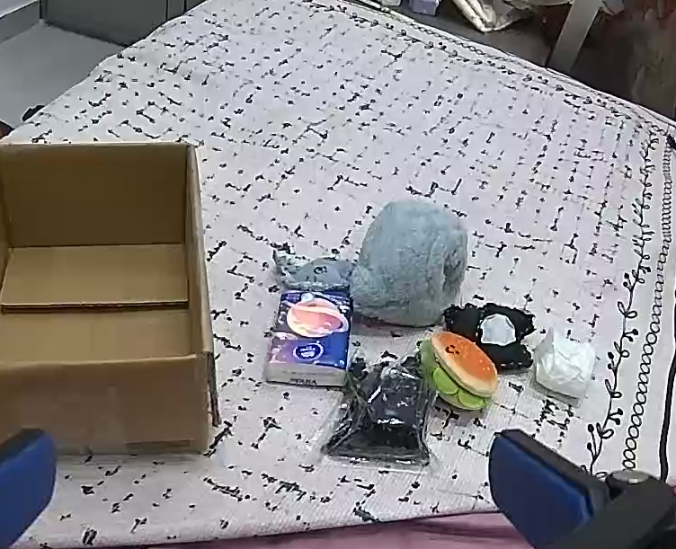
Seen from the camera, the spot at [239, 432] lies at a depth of 40.9 centimeters.
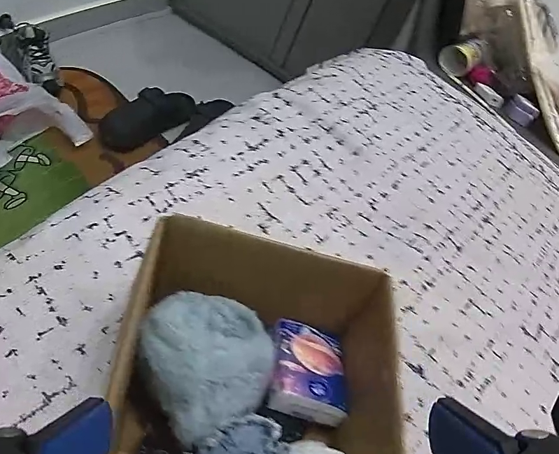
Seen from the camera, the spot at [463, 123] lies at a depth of 72.8 centimeters.
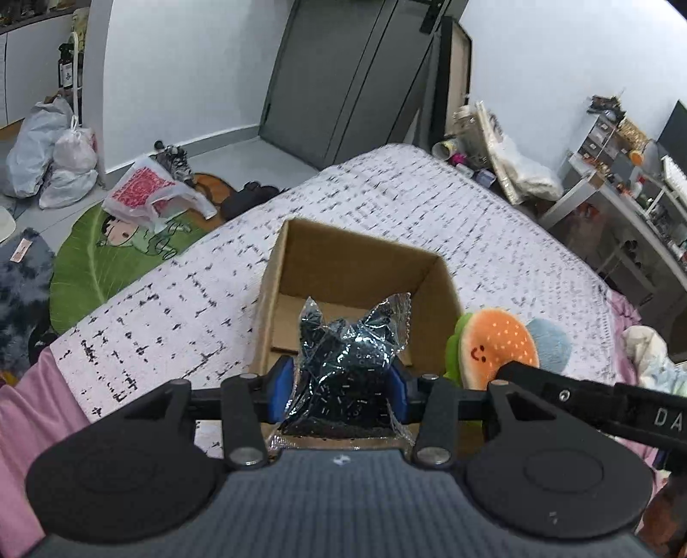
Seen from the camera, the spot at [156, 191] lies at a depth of 88.7 centimeters.
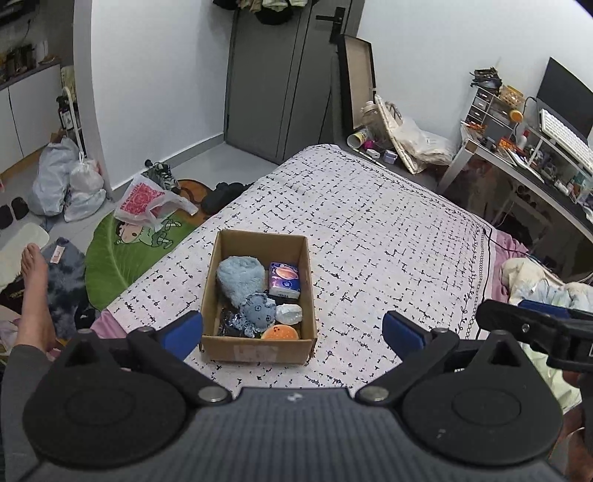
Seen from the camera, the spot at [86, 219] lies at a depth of 111.6 centimeters.
